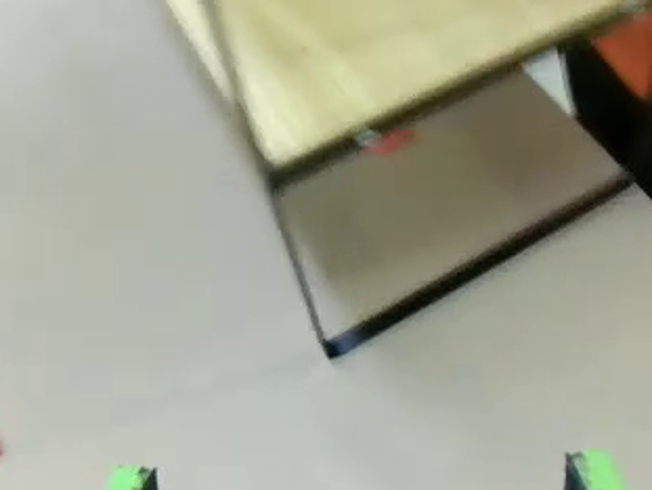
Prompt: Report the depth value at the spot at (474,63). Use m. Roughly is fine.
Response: 0.27 m

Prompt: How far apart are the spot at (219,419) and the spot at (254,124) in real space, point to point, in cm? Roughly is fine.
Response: 18 cm

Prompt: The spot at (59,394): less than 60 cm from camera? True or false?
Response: true

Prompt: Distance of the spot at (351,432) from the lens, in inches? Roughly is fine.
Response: 14 in

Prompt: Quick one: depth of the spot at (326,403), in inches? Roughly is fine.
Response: 15 in

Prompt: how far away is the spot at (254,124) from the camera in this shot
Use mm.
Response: 265 mm

